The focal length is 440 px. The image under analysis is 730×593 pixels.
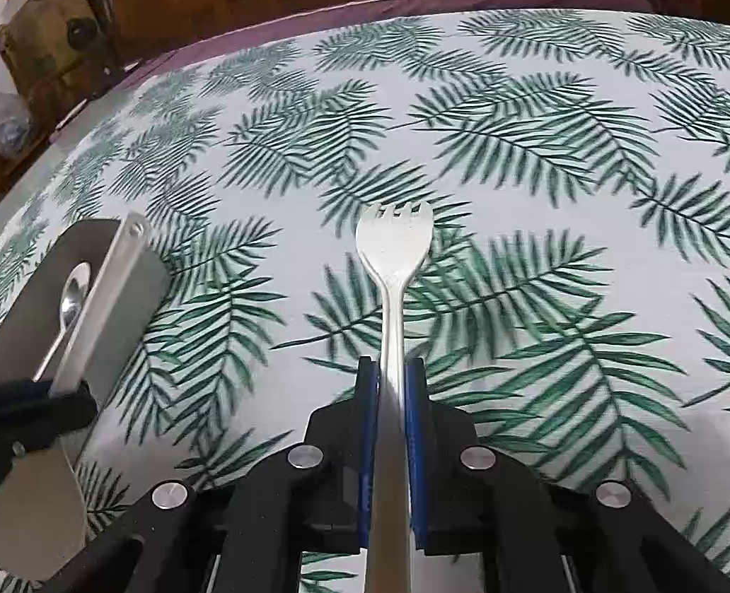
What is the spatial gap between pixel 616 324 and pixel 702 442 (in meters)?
0.07

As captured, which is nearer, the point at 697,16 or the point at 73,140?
the point at 697,16

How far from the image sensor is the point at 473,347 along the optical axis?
0.20 m

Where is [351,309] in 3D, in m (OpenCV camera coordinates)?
(-0.008, 0.007, 0.240)

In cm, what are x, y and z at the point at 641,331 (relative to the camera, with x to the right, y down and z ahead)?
(13.1, 1.9, 17.7)

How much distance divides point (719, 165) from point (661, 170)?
0.164 ft

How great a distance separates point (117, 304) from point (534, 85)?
37.1cm

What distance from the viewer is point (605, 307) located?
19.1 cm

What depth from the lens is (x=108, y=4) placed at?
1.46 metres

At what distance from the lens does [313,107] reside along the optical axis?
41.1cm

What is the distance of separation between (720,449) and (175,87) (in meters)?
0.84

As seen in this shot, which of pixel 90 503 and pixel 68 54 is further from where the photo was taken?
pixel 68 54

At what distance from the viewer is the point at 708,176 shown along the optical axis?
0.21 metres

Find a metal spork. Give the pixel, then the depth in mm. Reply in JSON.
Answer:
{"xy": [394, 298], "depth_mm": 125}

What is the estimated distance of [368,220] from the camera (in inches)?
5.56

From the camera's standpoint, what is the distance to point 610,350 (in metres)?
0.18

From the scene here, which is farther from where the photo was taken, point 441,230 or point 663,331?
point 441,230

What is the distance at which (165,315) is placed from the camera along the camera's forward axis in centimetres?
28.7
